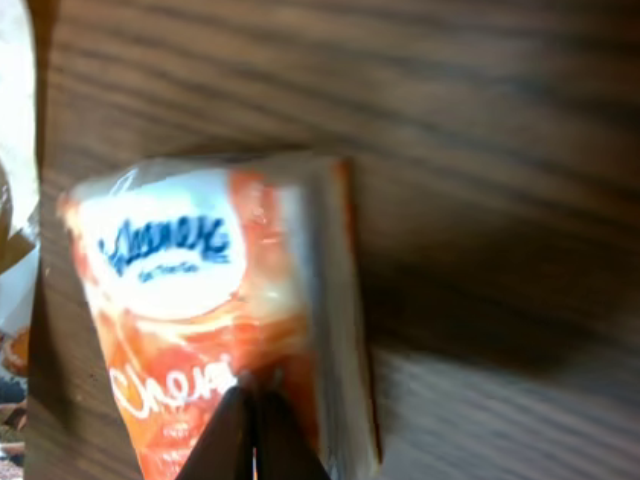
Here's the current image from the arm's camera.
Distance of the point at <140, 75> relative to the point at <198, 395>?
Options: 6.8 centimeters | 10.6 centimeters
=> 6.8 centimeters
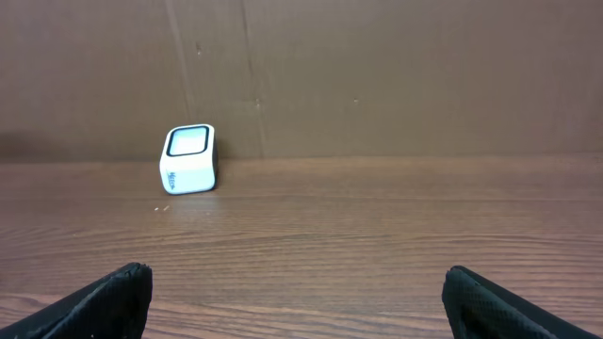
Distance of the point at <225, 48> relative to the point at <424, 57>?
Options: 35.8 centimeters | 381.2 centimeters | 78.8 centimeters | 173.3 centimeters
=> 35.8 centimeters
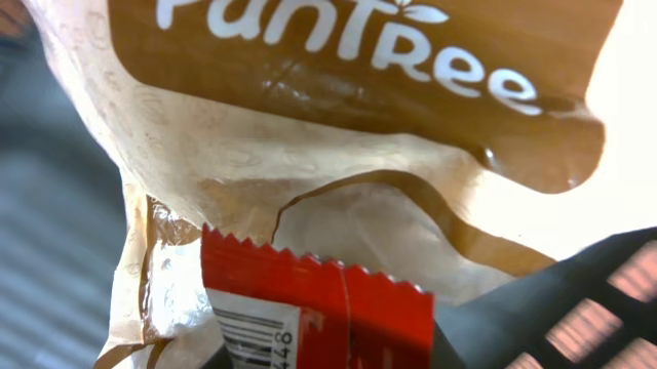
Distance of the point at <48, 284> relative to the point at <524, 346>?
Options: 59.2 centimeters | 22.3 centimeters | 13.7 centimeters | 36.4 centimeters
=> 22.3 centimeters
